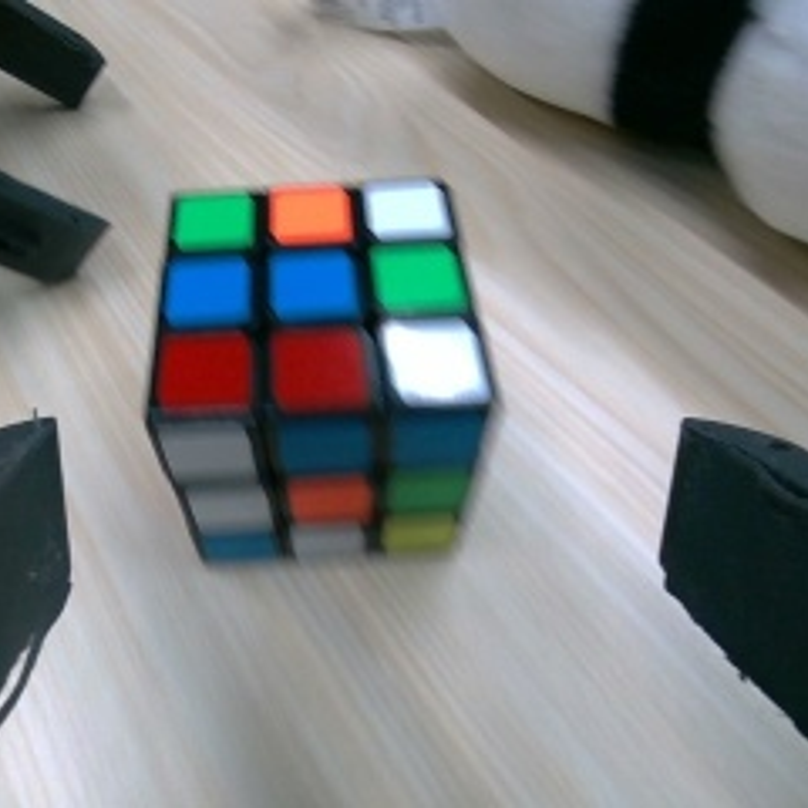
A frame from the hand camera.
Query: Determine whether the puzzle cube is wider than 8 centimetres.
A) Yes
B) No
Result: B
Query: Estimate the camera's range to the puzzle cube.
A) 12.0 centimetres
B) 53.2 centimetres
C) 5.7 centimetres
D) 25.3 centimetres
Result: A
